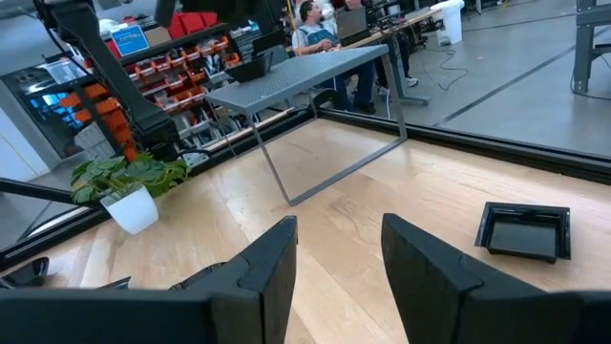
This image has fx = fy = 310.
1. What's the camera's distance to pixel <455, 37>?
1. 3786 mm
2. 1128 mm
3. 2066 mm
1. 3786 mm
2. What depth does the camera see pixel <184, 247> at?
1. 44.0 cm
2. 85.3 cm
1. 44.0 cm
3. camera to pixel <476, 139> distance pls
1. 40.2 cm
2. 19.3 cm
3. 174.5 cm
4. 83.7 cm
1. 40.2 cm
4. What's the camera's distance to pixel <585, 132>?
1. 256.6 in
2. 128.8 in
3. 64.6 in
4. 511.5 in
3. 64.6 in
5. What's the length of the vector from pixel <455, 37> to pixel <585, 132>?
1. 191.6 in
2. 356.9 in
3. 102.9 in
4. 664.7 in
3. 102.9 in
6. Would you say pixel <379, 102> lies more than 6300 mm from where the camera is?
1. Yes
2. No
2. No
